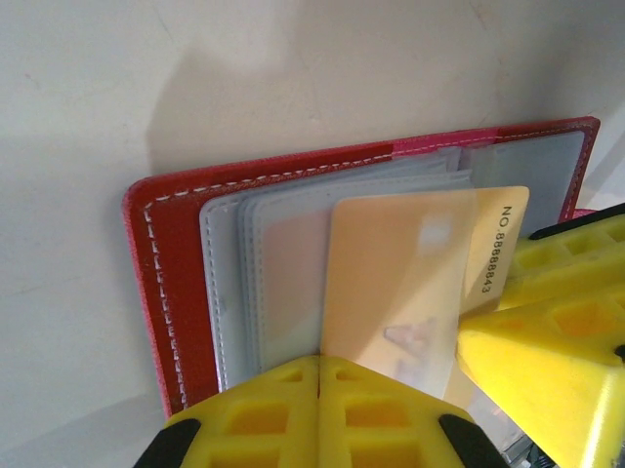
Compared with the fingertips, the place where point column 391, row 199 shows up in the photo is higher.
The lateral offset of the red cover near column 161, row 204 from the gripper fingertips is 2.7 cm to the left.
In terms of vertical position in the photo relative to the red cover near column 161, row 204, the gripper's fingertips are further down.
